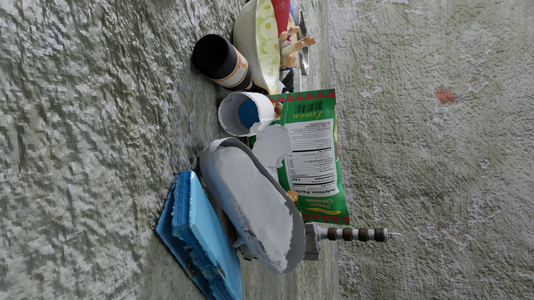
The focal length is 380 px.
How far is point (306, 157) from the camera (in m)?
0.683
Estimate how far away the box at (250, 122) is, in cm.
65.9
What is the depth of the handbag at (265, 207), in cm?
67.6
